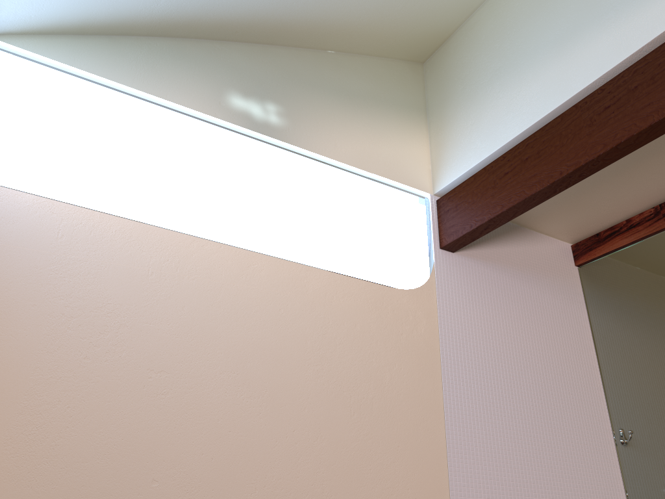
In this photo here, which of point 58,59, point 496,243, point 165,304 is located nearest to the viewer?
point 165,304

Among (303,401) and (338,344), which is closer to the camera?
(303,401)

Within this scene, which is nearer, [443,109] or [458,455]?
[458,455]

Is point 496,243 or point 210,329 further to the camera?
point 496,243

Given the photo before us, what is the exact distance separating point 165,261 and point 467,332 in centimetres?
140

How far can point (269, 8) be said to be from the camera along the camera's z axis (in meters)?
2.63

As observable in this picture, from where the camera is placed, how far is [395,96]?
3.20m

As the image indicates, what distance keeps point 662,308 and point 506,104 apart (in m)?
1.26

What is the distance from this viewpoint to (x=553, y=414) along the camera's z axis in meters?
2.73

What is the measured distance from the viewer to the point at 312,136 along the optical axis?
2.72 m

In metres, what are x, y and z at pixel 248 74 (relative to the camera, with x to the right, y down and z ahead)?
(-0.40, -0.93, 2.70)

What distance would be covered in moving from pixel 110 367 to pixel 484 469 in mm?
1547

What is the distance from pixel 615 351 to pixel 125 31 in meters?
2.79

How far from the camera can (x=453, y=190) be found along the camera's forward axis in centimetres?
285

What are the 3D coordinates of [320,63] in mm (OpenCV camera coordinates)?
(-63, -1094, 3010)

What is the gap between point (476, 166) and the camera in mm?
2738

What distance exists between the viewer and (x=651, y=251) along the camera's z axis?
9.69 feet

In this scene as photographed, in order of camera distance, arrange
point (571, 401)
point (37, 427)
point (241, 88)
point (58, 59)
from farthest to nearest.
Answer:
point (571, 401) > point (241, 88) > point (58, 59) > point (37, 427)

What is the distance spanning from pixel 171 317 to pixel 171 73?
1.13m

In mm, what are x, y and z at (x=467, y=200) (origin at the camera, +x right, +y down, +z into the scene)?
(638, -341, 2726)

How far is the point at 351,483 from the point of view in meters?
2.08

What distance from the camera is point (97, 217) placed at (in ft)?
6.57

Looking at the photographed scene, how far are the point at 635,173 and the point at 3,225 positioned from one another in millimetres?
2686
